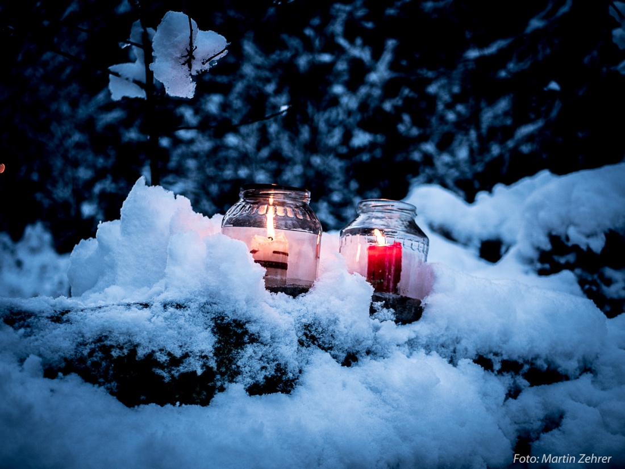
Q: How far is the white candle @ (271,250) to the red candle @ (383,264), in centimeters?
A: 12.7 centimetres.
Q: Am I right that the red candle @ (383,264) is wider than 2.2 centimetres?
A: Yes.
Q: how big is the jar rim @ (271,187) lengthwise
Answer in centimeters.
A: 7.2 centimetres.
